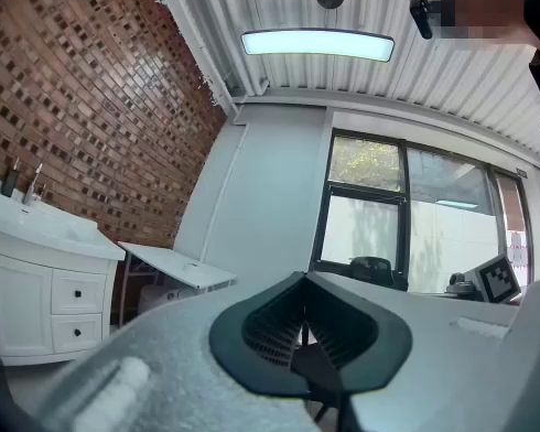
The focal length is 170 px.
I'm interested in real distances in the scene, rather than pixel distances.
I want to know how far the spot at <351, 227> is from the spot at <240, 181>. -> about 124.0cm
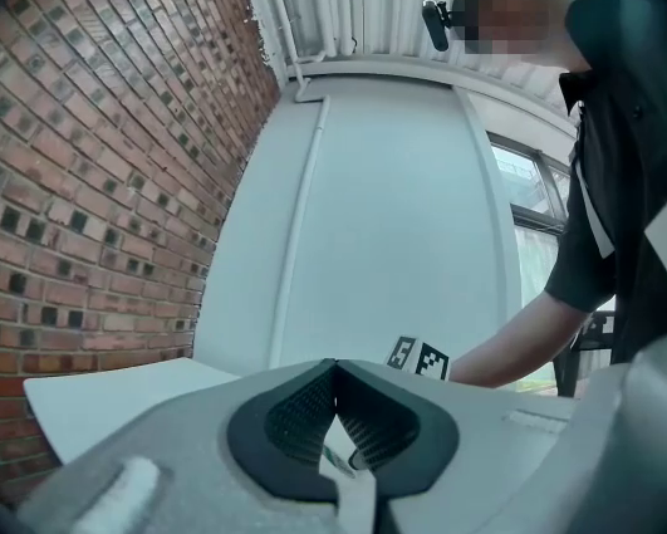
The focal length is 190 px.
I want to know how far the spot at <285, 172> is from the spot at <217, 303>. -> about 69.7cm
